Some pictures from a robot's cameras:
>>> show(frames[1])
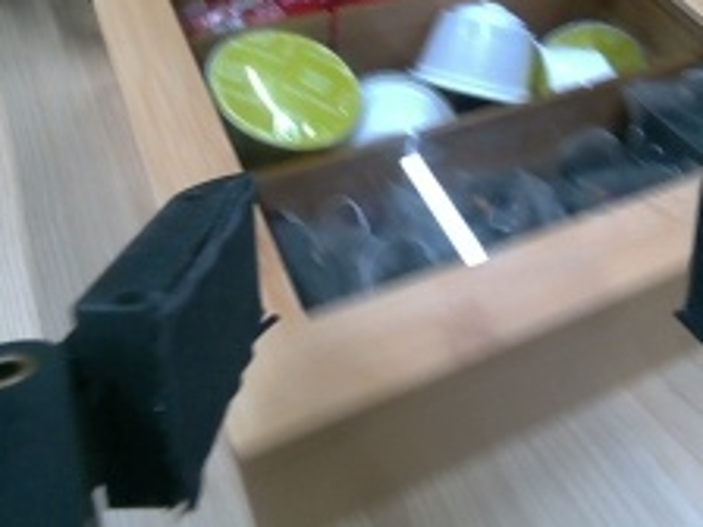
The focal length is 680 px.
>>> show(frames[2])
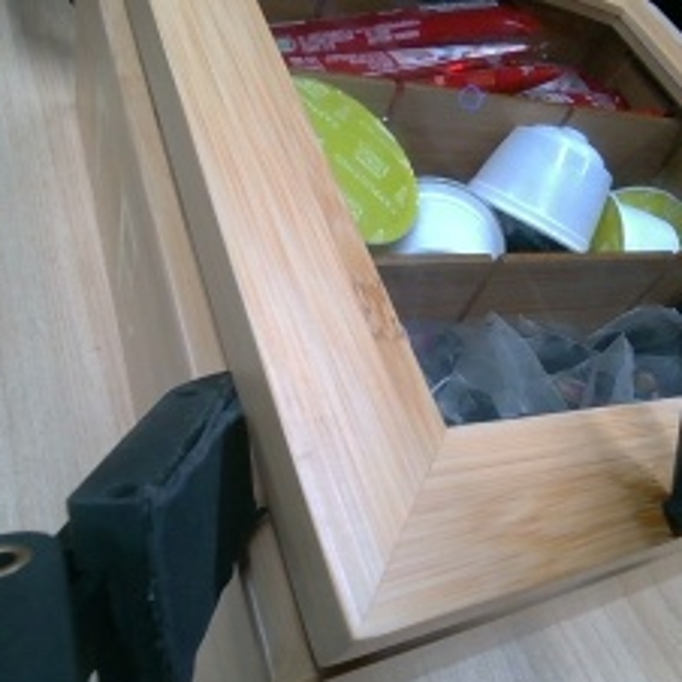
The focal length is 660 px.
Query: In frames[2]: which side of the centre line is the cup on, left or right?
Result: Right
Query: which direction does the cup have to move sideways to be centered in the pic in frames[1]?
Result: Left
